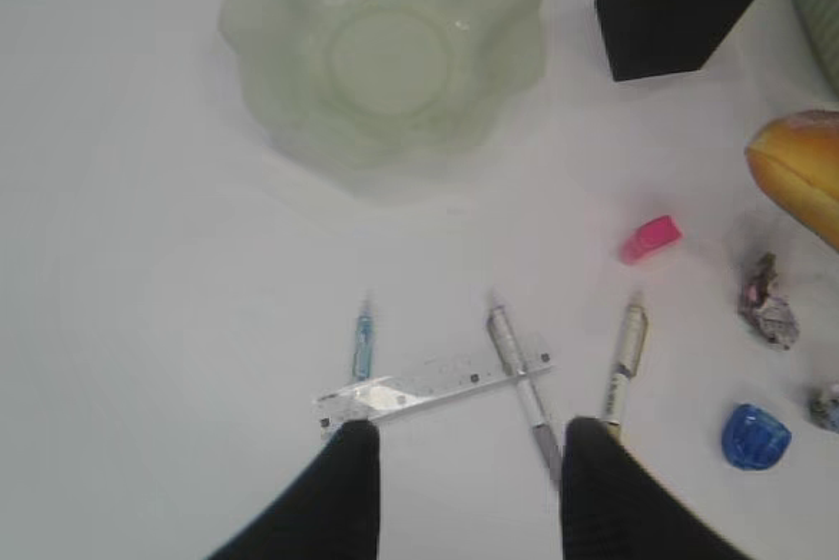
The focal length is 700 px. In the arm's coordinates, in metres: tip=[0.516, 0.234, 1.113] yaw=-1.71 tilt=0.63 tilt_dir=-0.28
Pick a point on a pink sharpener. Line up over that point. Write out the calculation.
Pink sharpener: pixel (656, 235)
Going straight down, the gripper lands at: (408, 468)
Error right in the picture ≈ 0.161 m
Error up in the picture ≈ 0.153 m
Picture right, in the arm's axes = (cos(yaw), sin(yaw)) = (cos(-1.71), sin(-1.71)) = (-0.139, -0.990)
Picture up, in the arm's axes = (-sin(yaw), cos(yaw)) = (0.990, -0.139)
Move = error right × picture right + error up × picture up = 0.161 × (-0.139, -0.990) + 0.153 × (0.990, -0.139) = (0.129, -0.181) m
Target = tip + move = (0.516, 0.234) + (0.129, -0.181) = (0.645, 0.053) m
Distance to move = √(0.129² + (-0.181)²) = 0.222 m
Lined up already (within 0.02 m)? 0.222 ≥ 0.02, so no
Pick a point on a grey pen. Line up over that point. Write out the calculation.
Grey pen: pixel (497, 325)
Going straight down, the gripper lands at: (408, 468)
Error right in the picture ≈ 0.057 m
Error up in the picture ≈ 0.094 m
Picture right, in the arm's axes = (cos(yaw), sin(yaw)) = (cos(-1.71), sin(-1.71)) = (-0.139, -0.990)
Picture up, in the arm's axes = (-sin(yaw), cos(yaw)) = (0.990, -0.139)
Move = error right × picture right + error up × picture up = 0.057 × (-0.139, -0.990) + 0.094 × (0.990, -0.139) = (0.085, -0.069) m
Target = tip + move = (0.516, 0.234) + (0.085, -0.069) = (0.601, 0.165) m
Distance to move = √(0.085² + (-0.069)²) = 0.109 m
Lined up already (within 0.02 m)? 0.109 ≥ 0.02, so no
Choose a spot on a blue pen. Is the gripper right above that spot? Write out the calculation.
Blue pen: pixel (364, 322)
Going straight down, the gripper lands at: (408, 468)
Error right in the picture ≈ -0.032 m
Error up in the picture ≈ 0.093 m
Picture right, in the arm's axes = (cos(yaw), sin(yaw)) = (cos(-1.71), sin(-1.71)) = (-0.139, -0.990)
Picture up, in the arm's axes = (-sin(yaw), cos(yaw)) = (0.990, -0.139)
Move = error right × picture right + error up × picture up = -0.032 × (-0.139, -0.990) + 0.093 × (0.990, -0.139) = (0.097, 0.019) m
Target = tip + move = (0.516, 0.234) + (0.097, 0.019) = (0.613, 0.253) m
Distance to move = √(0.097² + 0.019²) = 0.099 m
Lined up (within 0.02 m)? 0.099 ≥ 0.02, so no
